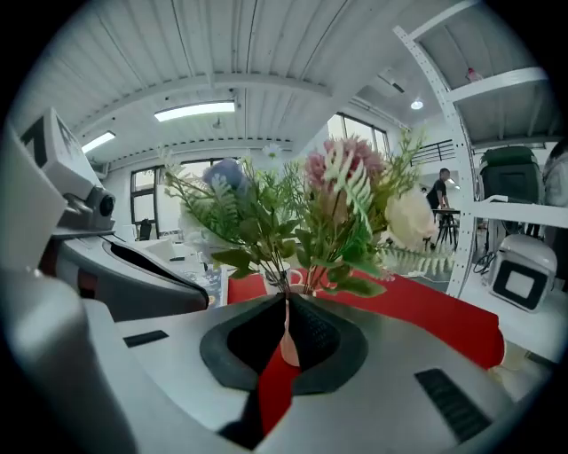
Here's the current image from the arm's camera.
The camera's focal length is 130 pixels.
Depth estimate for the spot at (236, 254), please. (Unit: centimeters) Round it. about 12 centimeters
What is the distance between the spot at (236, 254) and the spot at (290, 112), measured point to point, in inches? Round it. about 116 inches
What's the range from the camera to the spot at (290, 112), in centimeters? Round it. about 207 centimeters
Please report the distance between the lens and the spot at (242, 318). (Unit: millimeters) about 65 millimeters
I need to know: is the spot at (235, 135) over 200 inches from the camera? nope
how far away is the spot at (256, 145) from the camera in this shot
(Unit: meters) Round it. about 3.05 meters
